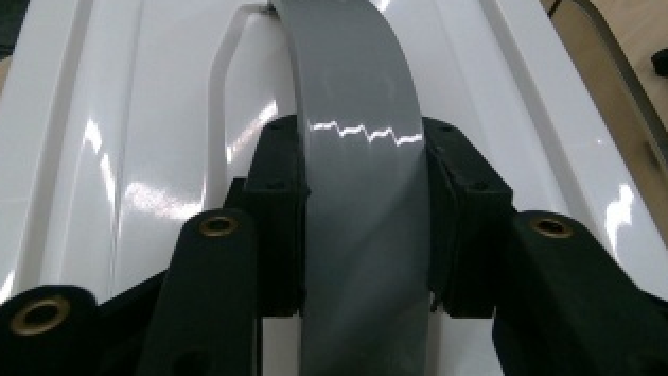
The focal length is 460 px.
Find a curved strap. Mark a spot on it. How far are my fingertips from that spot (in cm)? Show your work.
Where the fingertips would meet: pixel (357, 162), depth ≈ 11.4 cm
Curved strap: pixel (365, 311), depth ≈ 8.1 cm
Ahead = object depth - fingertip depth = 8.1 - 11.4 = -3.3 cm
Right of the fingertips ≈ -0.1 cm
Down from the fingertips ≈ 2.4 cm
Straight-line distance = √(ahead² + right² + down²) = √((-3.3)² + (-0.1)² + 2.4²) = 4.1 cm
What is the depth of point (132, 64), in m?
0.171
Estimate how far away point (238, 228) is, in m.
0.069
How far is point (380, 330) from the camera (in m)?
0.082
